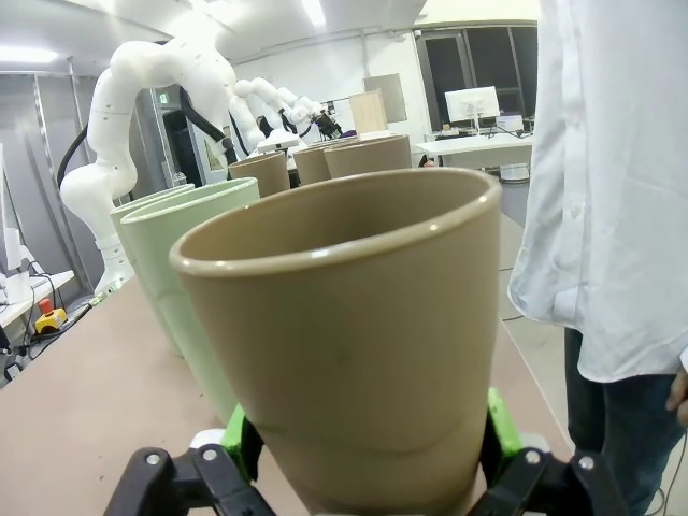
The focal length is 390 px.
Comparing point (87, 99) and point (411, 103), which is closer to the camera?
point (87, 99)

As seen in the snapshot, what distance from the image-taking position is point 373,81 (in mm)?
5123

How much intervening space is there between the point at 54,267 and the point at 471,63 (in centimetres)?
589.2

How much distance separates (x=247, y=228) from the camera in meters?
0.106

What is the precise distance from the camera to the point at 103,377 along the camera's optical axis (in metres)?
0.347

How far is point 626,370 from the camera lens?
30.7 cm

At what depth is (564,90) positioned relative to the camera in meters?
0.333

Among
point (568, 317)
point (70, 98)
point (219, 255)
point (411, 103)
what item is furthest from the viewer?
point (411, 103)

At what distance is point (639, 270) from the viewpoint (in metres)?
0.284

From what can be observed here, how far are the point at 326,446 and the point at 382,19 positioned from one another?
5.805 meters

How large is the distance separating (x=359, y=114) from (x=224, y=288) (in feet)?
8.023

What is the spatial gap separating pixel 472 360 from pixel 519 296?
44.2cm

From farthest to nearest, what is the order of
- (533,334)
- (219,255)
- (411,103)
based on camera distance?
1. (411,103)
2. (533,334)
3. (219,255)

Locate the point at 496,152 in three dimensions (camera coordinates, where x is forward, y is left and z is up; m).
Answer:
(1.606, -0.687, 0.531)

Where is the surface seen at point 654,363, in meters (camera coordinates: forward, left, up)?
(0.291, -0.312, -0.096)

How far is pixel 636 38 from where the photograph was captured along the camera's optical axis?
21.7cm

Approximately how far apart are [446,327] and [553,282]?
17.20 inches

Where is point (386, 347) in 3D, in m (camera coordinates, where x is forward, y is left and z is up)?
(0.062, -0.007, -0.013)

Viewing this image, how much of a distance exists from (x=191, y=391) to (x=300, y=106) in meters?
2.305

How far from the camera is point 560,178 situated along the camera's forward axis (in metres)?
0.385

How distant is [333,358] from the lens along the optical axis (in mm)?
62

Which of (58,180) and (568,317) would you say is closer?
(568,317)

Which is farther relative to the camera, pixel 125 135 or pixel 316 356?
pixel 125 135
